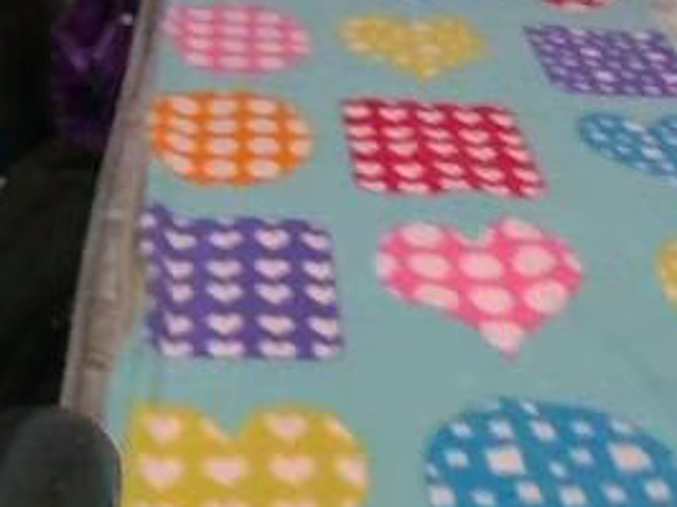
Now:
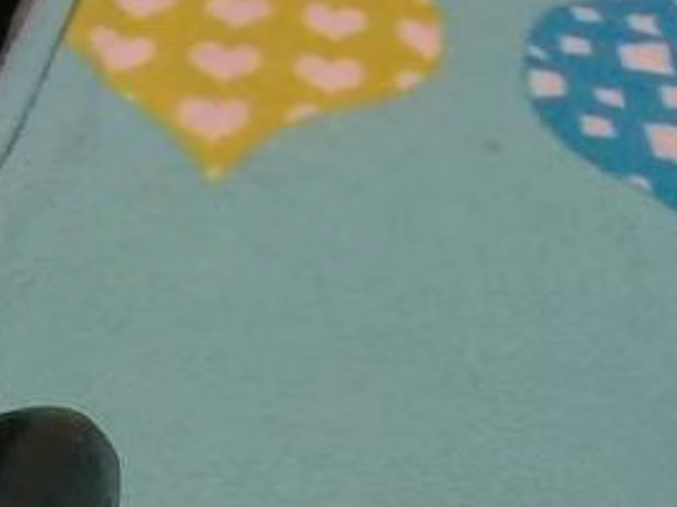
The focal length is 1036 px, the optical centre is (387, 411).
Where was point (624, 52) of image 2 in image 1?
[490, 457]
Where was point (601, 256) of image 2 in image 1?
out of view
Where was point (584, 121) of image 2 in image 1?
out of view
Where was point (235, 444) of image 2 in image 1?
out of view
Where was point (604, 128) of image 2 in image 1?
out of view
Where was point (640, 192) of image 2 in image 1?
out of view
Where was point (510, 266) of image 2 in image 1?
out of view
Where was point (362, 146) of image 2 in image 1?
out of view
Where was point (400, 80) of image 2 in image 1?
out of view
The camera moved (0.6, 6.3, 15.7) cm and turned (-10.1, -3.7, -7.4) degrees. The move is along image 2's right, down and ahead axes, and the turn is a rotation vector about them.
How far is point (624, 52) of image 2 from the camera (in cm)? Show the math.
In image 1: (490, 457)
Lens distortion: small
Without the rotation = (490, 457) rotated by (10.1, 3.7, 7.4) degrees = (564, 291)
Shift in y = 291 − 52 = 239 px
Pixels from centre = 291 − 411 = -120 px
Depth = (focal length × move down − pixels from centre × move ahead) / shift = (1036 × 6.3 − (-120) × 15.7) / 239 = (6526.8 − (-1884)) / 239 = 8410.8 / 239 = 35.2 cm
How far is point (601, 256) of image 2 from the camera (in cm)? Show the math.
In image 1: out of view, so can't triangulate
Depth by eye ≈ 27.7 cm
